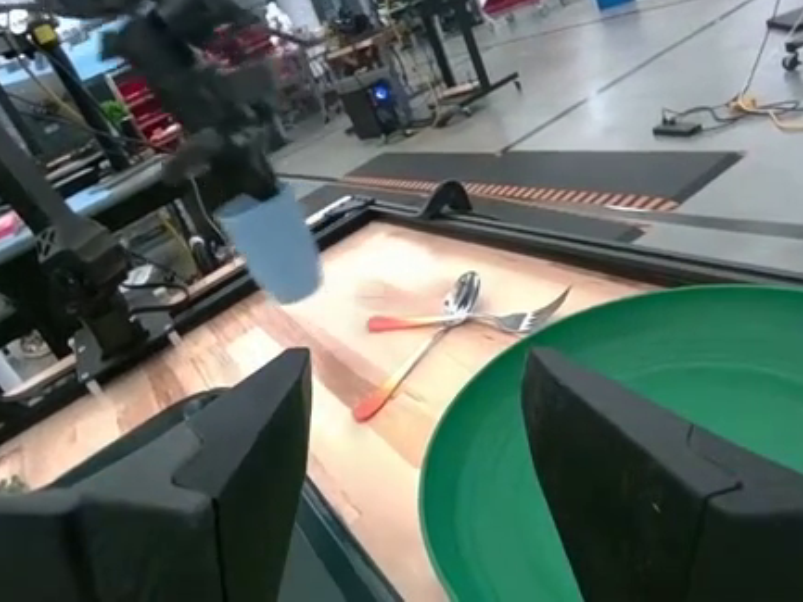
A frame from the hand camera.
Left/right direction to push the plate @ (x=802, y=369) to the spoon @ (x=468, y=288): left.
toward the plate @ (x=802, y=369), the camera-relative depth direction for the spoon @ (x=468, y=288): closer
